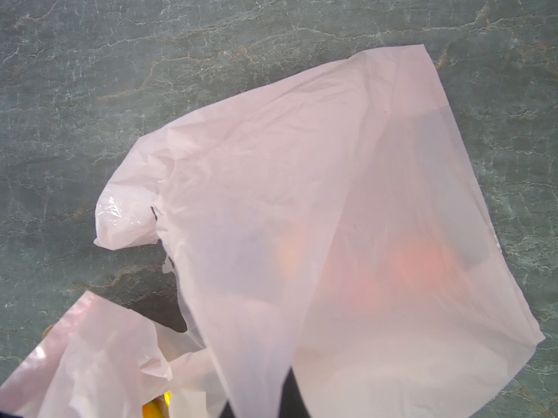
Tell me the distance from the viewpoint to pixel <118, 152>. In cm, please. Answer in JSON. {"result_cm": 34.7}
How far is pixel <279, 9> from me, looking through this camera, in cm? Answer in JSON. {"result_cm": 33.9}
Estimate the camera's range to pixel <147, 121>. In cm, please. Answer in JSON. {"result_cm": 34.7}
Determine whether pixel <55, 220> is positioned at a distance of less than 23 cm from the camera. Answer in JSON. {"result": false}
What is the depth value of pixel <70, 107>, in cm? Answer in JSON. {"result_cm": 36.5}
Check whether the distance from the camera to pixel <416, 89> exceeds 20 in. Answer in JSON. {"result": false}
